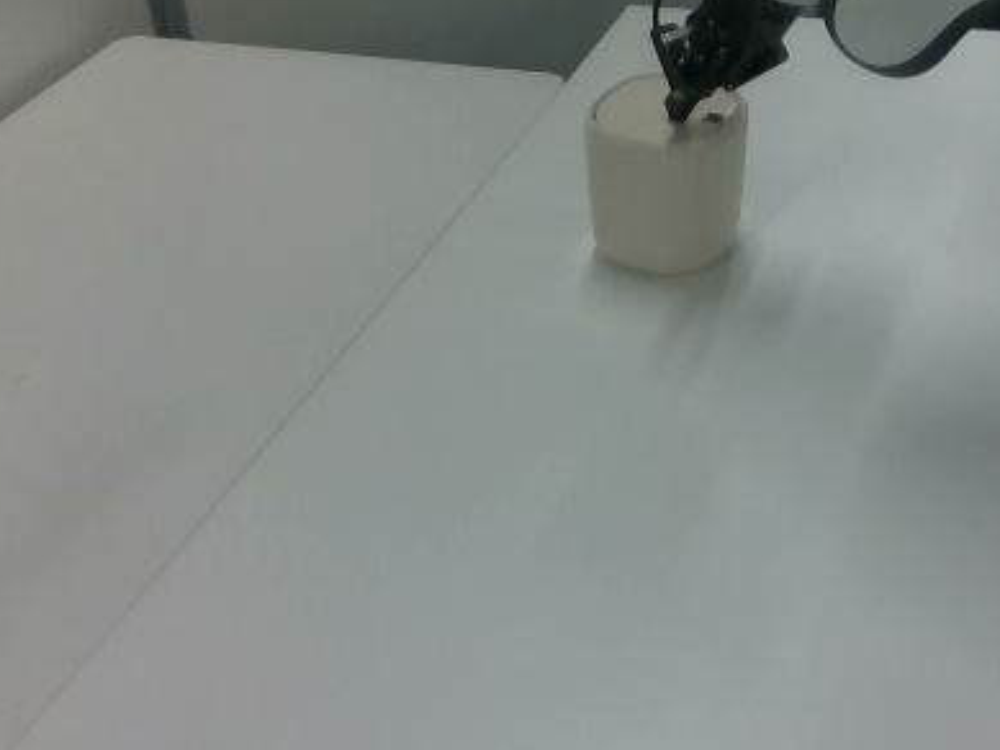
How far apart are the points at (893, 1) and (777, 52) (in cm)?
27.2
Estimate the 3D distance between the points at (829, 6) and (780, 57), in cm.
23.3
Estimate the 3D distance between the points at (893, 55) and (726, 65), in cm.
25.3
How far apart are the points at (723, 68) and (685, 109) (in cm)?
5.8
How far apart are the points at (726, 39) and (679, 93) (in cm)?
7.6
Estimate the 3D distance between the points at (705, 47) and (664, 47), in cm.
3.6
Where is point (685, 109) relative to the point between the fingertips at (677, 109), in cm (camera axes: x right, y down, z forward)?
0.5, 0.3, -1.7
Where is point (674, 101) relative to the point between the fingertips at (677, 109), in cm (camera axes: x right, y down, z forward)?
-0.4, -0.2, -2.4
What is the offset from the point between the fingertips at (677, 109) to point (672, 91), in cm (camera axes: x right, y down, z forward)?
-0.6, -1.0, -2.3
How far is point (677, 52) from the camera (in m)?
1.255
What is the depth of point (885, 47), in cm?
104.6
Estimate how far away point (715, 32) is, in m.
1.240
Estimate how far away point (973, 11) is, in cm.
101.5
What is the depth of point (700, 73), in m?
1.279
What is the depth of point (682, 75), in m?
1.281
